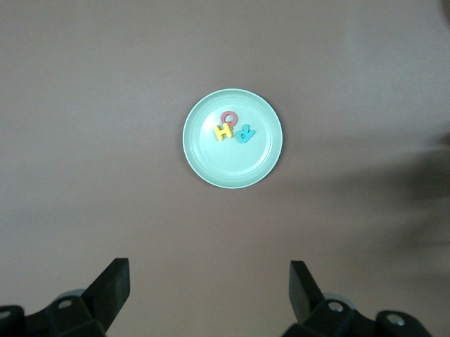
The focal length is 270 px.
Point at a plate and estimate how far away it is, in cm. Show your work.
Position in the image: (232, 154)
Edges: (232, 88), (232, 188)
Apparent size = 188 - 88 = 100 px
Physical size ≈ 20.0 cm
Depth = focal length × physical size / apparent size = 270 × 20.0 / 100 = 54.0 cm
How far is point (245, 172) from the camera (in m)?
0.57
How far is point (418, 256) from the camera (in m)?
0.60
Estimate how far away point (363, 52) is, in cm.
52.9
